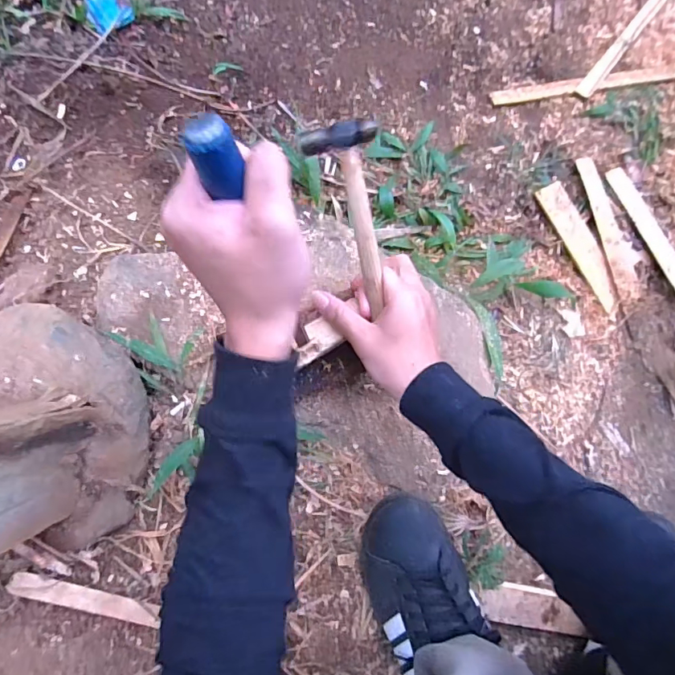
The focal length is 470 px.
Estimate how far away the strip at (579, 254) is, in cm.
73.5
